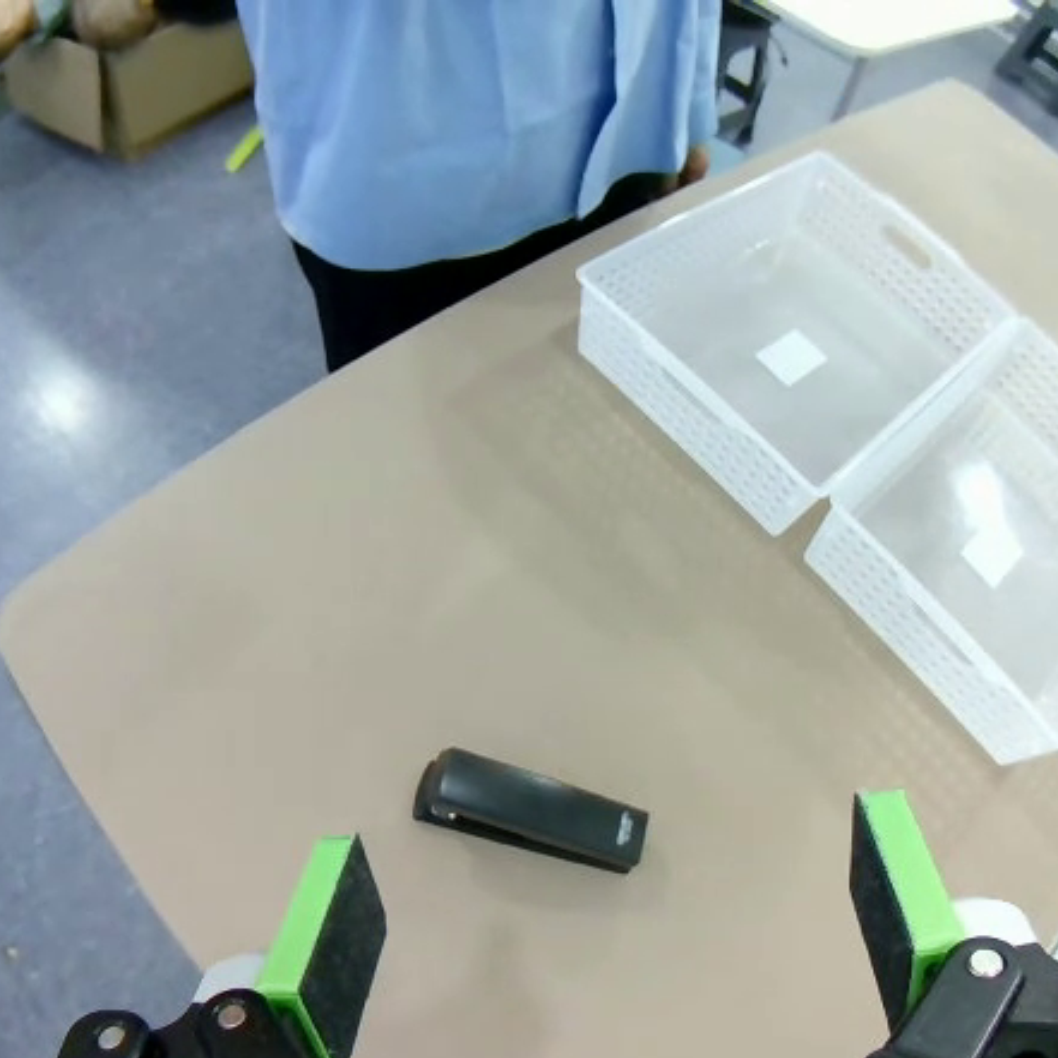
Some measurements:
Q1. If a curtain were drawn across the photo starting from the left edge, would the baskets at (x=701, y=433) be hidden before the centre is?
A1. No

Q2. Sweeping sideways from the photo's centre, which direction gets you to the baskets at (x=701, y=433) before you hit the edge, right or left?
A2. Right

